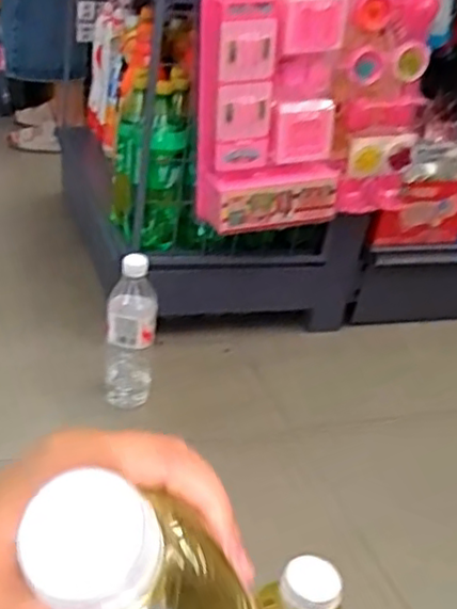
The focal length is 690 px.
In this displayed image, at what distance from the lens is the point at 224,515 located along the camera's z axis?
24.8 cm

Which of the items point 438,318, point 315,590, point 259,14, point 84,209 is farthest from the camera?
point 84,209

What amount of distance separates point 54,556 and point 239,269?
931 mm

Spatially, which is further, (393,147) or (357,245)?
(357,245)

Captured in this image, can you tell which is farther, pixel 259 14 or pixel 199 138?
pixel 199 138

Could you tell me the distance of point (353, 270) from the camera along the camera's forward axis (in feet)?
3.842

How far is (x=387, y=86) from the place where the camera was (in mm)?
997

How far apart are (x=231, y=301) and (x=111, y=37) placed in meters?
0.616

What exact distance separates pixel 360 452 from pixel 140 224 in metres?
0.464

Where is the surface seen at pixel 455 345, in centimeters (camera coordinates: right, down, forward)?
(36.5, 7.0, 119.6)

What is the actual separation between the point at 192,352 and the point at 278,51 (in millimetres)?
461

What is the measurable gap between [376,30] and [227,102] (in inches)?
9.10

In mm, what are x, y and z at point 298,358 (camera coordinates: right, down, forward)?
(106, 89, 1125)

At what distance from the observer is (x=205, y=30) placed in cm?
89.1

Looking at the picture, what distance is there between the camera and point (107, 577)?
18.4 cm

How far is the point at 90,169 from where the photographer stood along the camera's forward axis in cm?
147.9

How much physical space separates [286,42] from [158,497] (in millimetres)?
788

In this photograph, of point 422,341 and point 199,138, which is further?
point 422,341

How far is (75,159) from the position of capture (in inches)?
60.73

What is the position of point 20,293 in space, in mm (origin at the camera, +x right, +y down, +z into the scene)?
(-450, -21, 1448)

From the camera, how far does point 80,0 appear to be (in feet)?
4.849

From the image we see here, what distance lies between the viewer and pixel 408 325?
1264 mm

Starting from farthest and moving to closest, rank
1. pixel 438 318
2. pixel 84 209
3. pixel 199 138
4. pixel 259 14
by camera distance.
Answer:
pixel 84 209 → pixel 438 318 → pixel 199 138 → pixel 259 14
